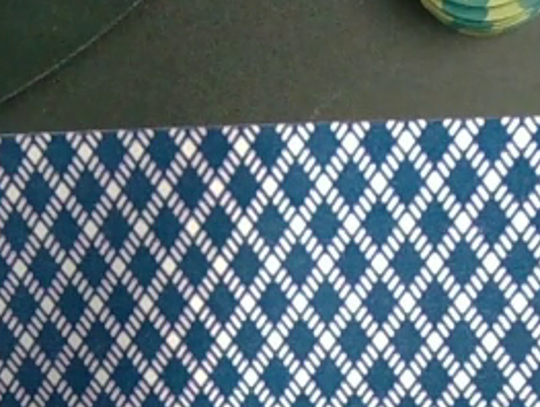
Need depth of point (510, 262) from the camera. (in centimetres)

Approximately 6.3 centimetres.

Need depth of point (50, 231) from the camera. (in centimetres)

Approximately 6.8 centimetres.

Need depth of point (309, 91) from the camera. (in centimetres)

Approximately 22.0 centimetres.

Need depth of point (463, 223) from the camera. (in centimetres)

Approximately 6.3 centimetres.

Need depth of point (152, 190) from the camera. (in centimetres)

Approximately 6.6 centimetres.

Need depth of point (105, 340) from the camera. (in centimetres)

Approximately 6.7 centimetres.

